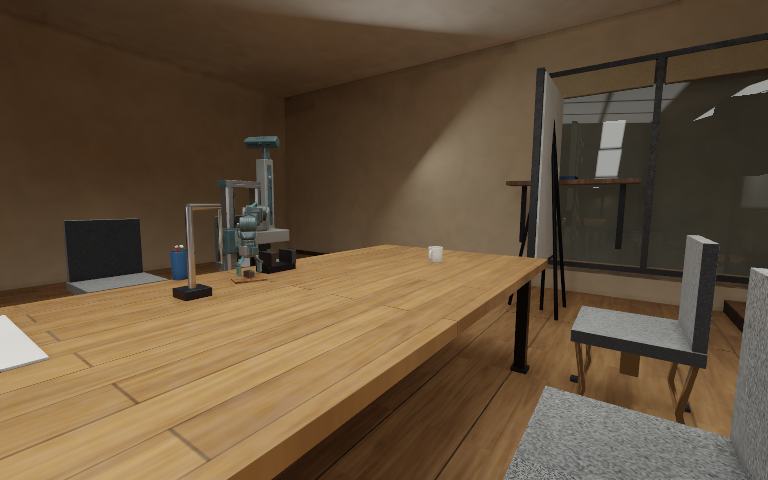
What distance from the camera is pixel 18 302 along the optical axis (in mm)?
3744

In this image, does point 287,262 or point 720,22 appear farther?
point 720,22

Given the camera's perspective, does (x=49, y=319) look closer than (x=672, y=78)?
Yes

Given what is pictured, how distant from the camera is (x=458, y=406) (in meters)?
1.901

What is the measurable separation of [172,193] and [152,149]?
0.723 metres

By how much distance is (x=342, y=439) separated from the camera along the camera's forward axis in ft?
5.341

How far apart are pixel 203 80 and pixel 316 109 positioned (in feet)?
6.556

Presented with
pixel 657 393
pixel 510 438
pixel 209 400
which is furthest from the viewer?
pixel 657 393

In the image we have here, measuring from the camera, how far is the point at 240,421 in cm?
57.7

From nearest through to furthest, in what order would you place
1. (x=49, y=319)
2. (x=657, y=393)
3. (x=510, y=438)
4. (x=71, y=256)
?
(x=49, y=319), (x=510, y=438), (x=657, y=393), (x=71, y=256)

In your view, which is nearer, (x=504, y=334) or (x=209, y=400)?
(x=209, y=400)

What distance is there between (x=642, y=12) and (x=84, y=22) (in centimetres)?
666.2

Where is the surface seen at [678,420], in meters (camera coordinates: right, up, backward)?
(1.301, -0.797, -1.538)

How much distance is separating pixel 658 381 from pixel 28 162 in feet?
22.225

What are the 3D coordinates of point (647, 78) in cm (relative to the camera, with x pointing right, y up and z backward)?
(287.5, 176.2, -379.8)

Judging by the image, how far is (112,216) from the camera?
200.01 inches

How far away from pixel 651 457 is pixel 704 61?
4.406 m

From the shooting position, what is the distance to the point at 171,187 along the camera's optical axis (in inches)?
224.74

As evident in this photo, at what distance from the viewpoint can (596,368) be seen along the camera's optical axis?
7.728 ft

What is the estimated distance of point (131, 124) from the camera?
519.5 cm

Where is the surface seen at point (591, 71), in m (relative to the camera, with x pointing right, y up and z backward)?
(2.435, 1.977, -4.085)

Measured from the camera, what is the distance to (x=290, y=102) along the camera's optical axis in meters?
7.320

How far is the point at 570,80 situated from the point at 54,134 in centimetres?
655.8
